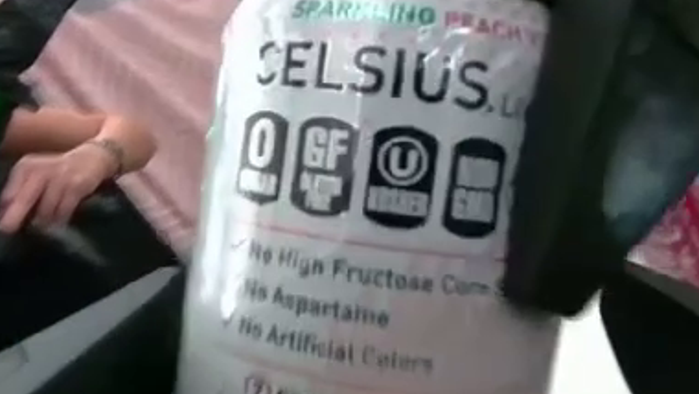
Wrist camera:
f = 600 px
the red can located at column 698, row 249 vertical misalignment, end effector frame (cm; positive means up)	-10.6
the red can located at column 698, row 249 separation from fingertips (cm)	33.4
